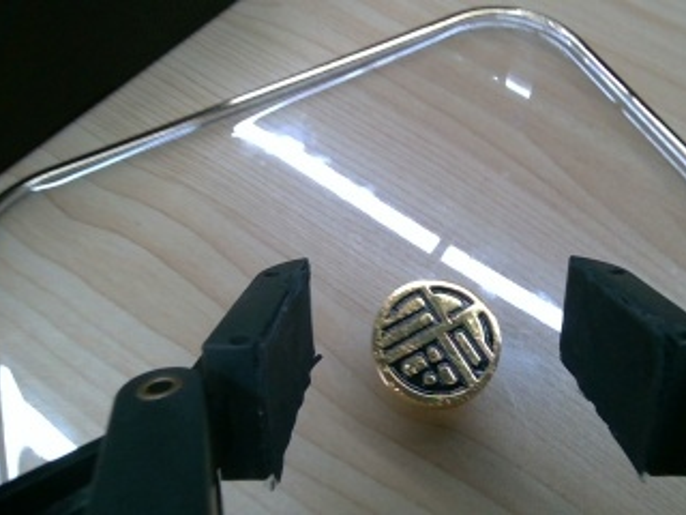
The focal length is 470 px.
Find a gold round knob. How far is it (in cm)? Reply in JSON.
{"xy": [434, 327], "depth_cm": 12.0}
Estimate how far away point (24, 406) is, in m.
0.14
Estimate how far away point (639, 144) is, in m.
0.18
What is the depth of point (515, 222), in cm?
16.8
